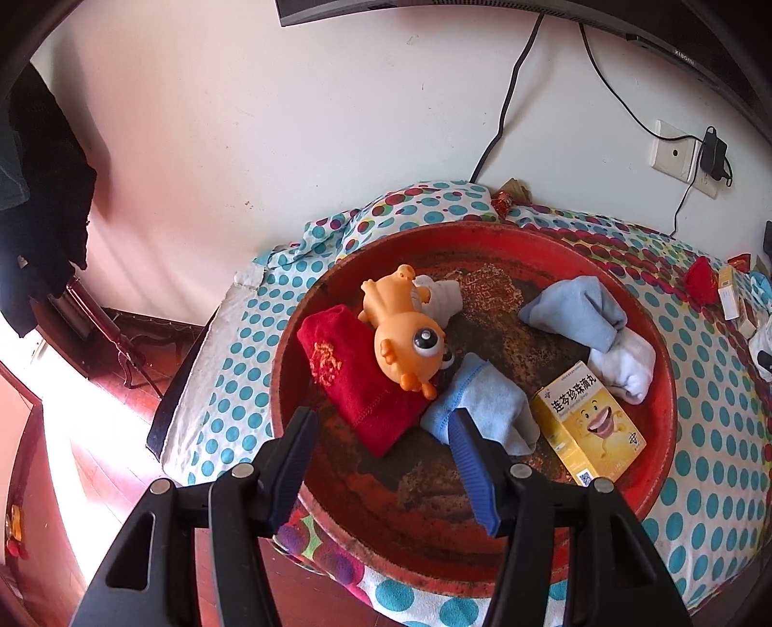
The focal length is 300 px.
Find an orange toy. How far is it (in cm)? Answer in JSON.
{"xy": [408, 340], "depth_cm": 16.8}
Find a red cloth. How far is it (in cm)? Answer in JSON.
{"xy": [379, 410], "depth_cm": 17.8}
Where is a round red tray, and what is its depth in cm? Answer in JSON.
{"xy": [398, 510], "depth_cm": 16.7}
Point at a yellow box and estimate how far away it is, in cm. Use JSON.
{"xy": [583, 421], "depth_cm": 15.5}
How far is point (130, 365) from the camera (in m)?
0.946
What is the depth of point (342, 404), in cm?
18.8
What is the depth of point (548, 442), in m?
0.177
